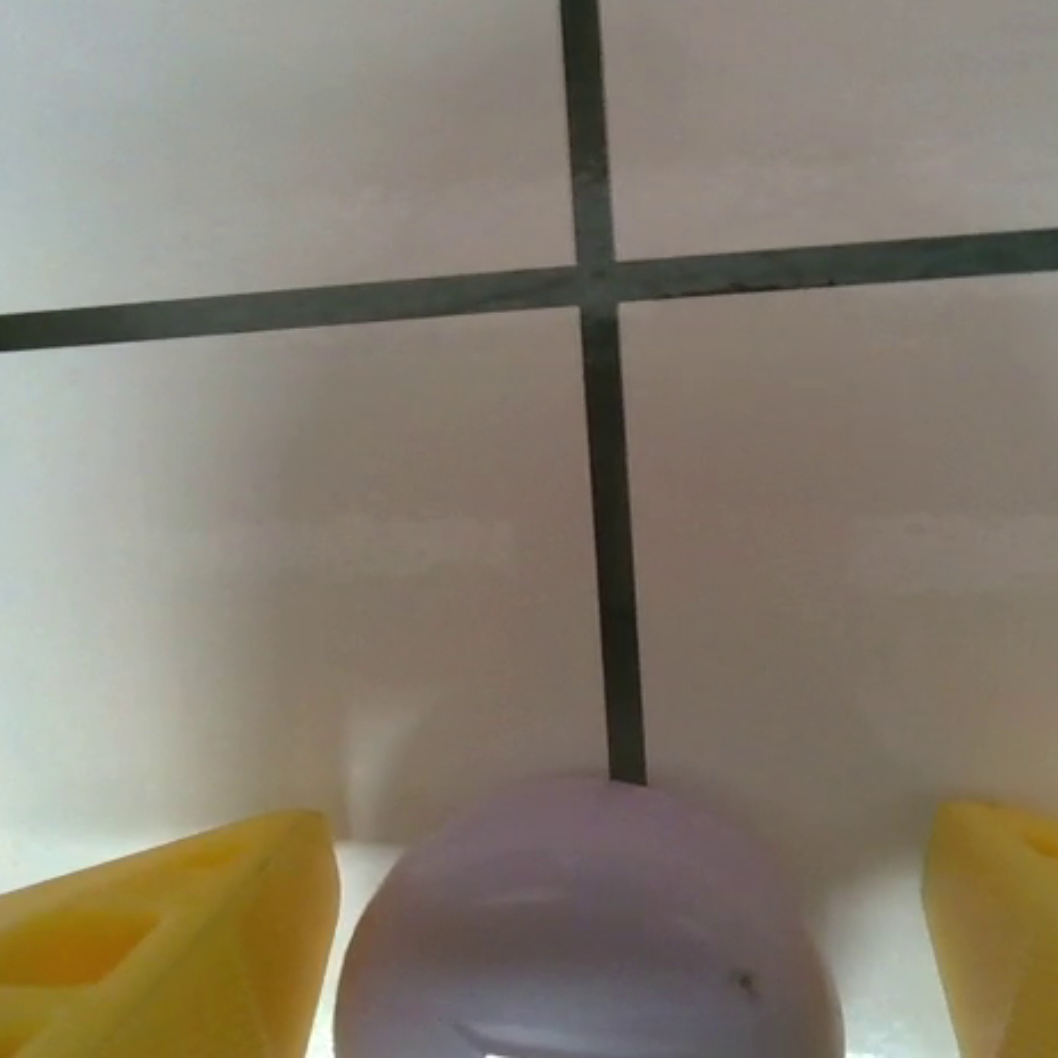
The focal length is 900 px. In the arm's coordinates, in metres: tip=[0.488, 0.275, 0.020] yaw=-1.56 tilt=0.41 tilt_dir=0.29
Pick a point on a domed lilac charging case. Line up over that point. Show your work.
Domed lilac charging case: pixel (587, 933)
Going straight down, the gripper lands at: (628, 852)
Gap right in the image ≈ -0.003 m
Gap up in the image ≈ -0.002 m
Image right, in the arm's axes = (cos(yaw), sin(yaw)) = (cos(-1.56), sin(-1.56)) = (0.011, -1.000)
Image up, in the arm's axes = (-sin(yaw), cos(yaw)) = (1.000, 0.011)
Move = gap right × image right + gap up × image up = -0.003 × (0.011, -1.000) + (-0.002) × (1.000, 0.011) = (-0.002, 0.003) m
New position = tip + move = (0.488, 0.275) + (-0.002, 0.003) = (0.486, 0.278) m
Length of the move = √((-0.002)² + 0.003²) = 0.004 m
Already lined up (within 0.02 m)? 0.004 < 0.02, so yes
